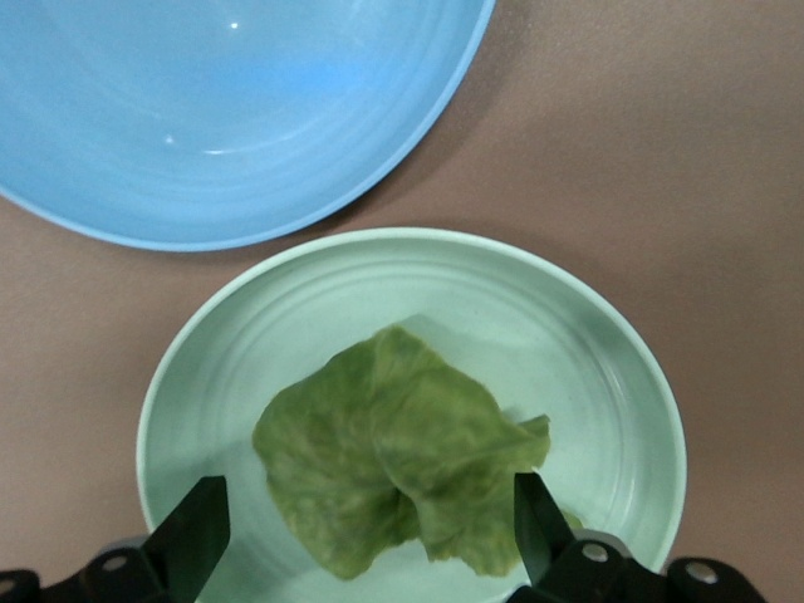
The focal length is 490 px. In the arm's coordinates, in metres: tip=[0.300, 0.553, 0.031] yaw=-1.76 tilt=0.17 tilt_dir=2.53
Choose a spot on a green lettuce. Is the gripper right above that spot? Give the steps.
Green lettuce: pixel (386, 451)
Spot straight below the gripper: (374, 473)
Error right in the image ≈ 0.005 m
Error up in the image ≈ 0.012 m
Image right, in the arm's axes = (cos(yaw), sin(yaw)) = (cos(-1.76), sin(-1.76)) = (-0.188, -0.982)
Image up, in the arm's axes = (-sin(yaw), cos(yaw)) = (0.982, -0.188)
Move = error right × image right + error up × image up = 0.005 × (-0.188, -0.982) + 0.012 × (0.982, -0.188) = (0.011, -0.007) m
New position = tip + move = (0.300, 0.553) + (0.011, -0.007) = (0.311, 0.546) m
Length of the move = √(0.011² + (-0.007)²) = 0.013 m
Lined up (within 0.02 m)? 0.013 < 0.02, so yes
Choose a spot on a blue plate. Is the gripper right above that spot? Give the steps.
Blue plate: pixel (177, 124)
Spot straight below the gripper: (374, 473)
Error right in the image ≈ -0.067 m
Error up in the image ≈ 0.116 m
Image right, in the arm's axes = (cos(yaw), sin(yaw)) = (cos(-1.76), sin(-1.76)) = (-0.188, -0.982)
Image up, in the arm's axes = (-sin(yaw), cos(yaw)) = (0.982, -0.188)
Move = error right × image right + error up × image up = -0.067 × (-0.188, -0.982) + 0.116 × (0.982, -0.188) = (0.127, 0.044) m
New position = tip + move = (0.300, 0.553) + (0.127, 0.044) = (0.427, 0.597) m
Length of the move = √(0.127² + 0.044²) = 0.134 m
Lined up (within 0.02 m)? 0.134 ≥ 0.02, so no
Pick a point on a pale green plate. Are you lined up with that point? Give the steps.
Pale green plate: pixel (509, 319)
Spot straight below the gripper: (374, 473)
Error right in the image ≈ 0.046 m
Error up in the image ≈ 0.051 m
Image right, in the arm's axes = (cos(yaw), sin(yaw)) = (cos(-1.76), sin(-1.76)) = (-0.188, -0.982)
Image up, in the arm's axes = (-sin(yaw), cos(yaw)) = (0.982, -0.188)
Move = error right × image right + error up × image up = 0.046 × (-0.188, -0.982) + 0.051 × (0.982, -0.188) = (0.041, -0.055) m
New position = tip + move = (0.300, 0.553) + (0.041, -0.055) = (0.341, 0.498) m
Length of the move = √(0.041² + (-0.055)²) = 0.069 m
Lined up (within 0.02 m)? 0.069 ≥ 0.02, so no
